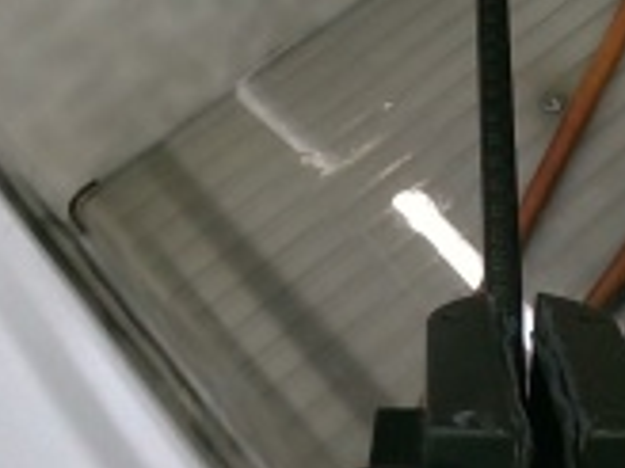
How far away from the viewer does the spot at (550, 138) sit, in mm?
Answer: 232 mm
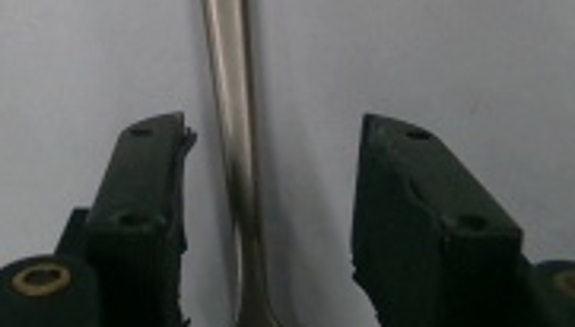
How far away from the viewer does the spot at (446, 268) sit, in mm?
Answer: 71 mm
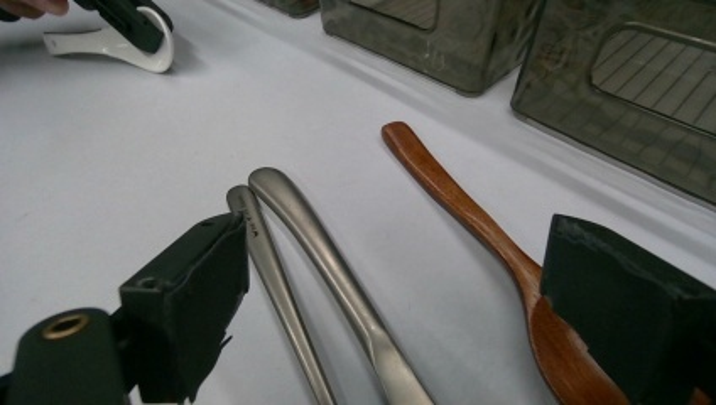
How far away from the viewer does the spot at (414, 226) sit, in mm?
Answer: 166 mm
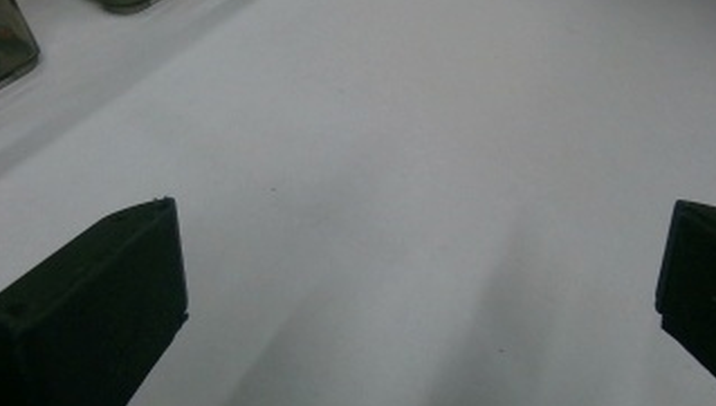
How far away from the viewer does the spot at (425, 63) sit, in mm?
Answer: 199 mm
